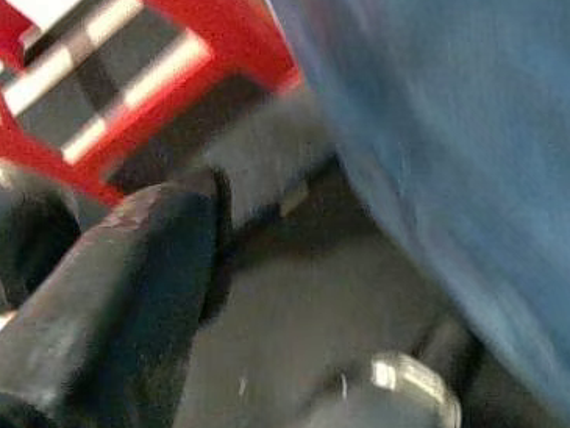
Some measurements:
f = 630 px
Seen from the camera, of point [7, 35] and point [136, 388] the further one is point [7, 35].
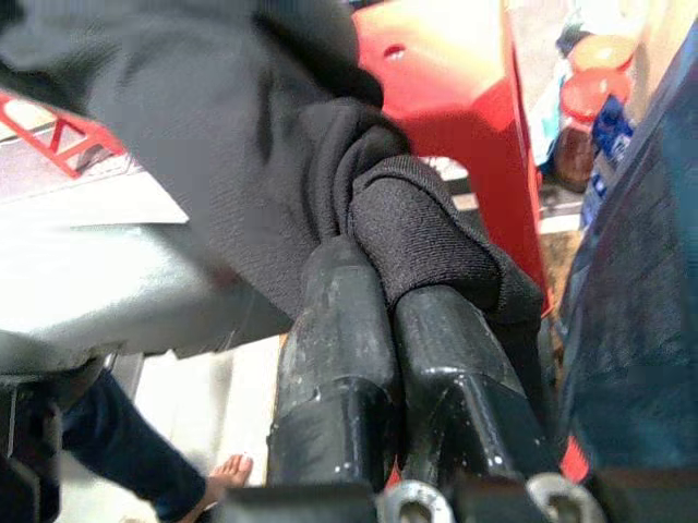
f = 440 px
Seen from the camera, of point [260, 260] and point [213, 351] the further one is point [213, 351].
